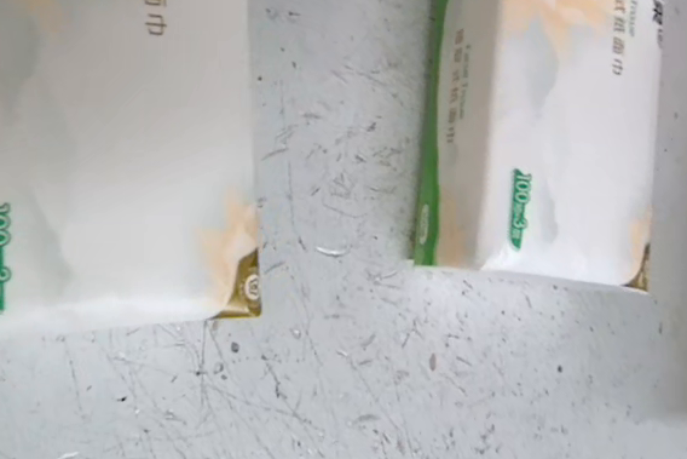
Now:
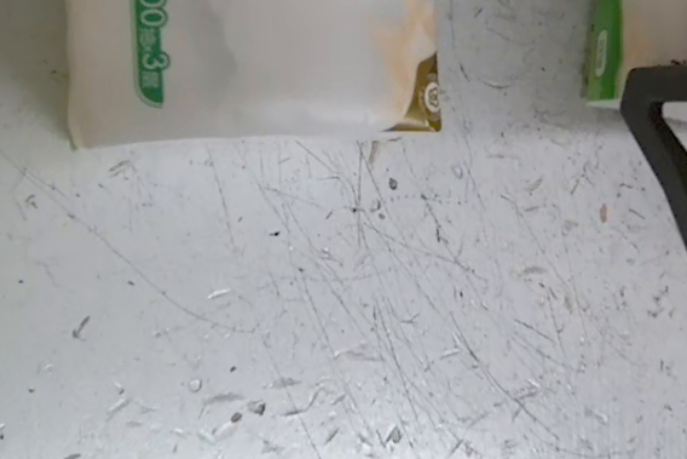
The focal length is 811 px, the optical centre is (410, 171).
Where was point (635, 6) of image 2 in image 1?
[448, 187]
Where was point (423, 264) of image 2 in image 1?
[263, 419]
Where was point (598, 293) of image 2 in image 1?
[428, 436]
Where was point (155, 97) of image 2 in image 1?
out of view
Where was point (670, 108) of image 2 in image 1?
moved
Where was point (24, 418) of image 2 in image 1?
out of view
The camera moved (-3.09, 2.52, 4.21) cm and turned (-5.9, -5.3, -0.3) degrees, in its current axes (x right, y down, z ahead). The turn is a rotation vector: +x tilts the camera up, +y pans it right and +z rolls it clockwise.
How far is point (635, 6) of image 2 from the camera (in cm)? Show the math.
In image 1: (448, 187)
Lens distortion: small, but non-square pixels can throw off triangulation
Estimated depth ≈ 26.7 cm
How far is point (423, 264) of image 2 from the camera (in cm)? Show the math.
In image 1: (263, 419)
Lens distortion: small, but non-square pixels can throw off triangulation
Estimated depth ≈ 26.7 cm
